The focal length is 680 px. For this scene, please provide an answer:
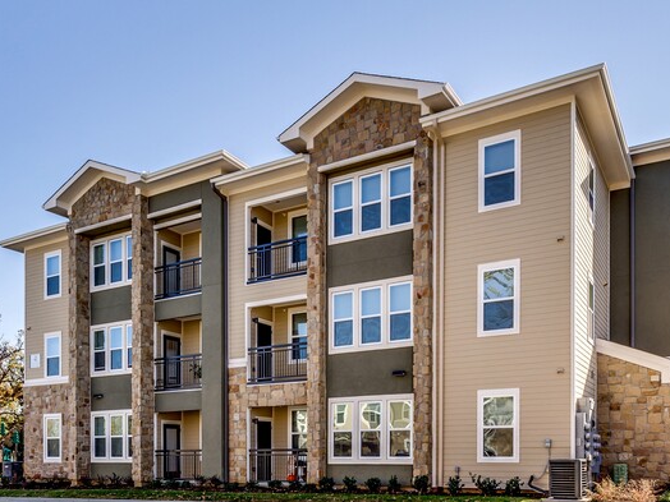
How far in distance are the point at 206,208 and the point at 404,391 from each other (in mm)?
8947

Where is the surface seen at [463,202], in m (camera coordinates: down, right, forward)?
(-1.17, 3.10, 16.49)

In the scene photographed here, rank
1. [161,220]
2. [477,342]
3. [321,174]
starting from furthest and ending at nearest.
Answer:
1. [161,220]
2. [321,174]
3. [477,342]

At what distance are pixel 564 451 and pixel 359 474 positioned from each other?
5.21m

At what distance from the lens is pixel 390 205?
58.1 feet

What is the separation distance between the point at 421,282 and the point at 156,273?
10.5 m

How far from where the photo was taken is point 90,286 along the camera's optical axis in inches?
978

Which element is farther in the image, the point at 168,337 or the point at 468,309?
the point at 168,337

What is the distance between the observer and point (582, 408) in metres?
14.8

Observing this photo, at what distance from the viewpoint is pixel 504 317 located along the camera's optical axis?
51.3 ft

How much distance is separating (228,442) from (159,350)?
14.9ft

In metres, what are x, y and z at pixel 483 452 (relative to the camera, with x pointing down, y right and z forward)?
(4.53, 3.34, 15.34)

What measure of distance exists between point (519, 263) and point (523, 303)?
0.90 meters

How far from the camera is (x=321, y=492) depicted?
16.9 meters

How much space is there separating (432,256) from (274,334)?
713 cm

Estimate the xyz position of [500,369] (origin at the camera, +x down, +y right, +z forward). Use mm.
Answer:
(2687, 3740, 15457)

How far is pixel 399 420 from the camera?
1682 cm

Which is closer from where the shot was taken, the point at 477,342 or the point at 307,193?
the point at 477,342

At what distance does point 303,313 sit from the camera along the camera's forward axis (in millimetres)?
21272

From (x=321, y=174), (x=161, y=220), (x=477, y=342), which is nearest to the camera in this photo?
(x=477, y=342)

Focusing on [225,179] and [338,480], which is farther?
[225,179]

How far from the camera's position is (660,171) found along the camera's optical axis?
19450mm

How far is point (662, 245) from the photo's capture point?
19.2m
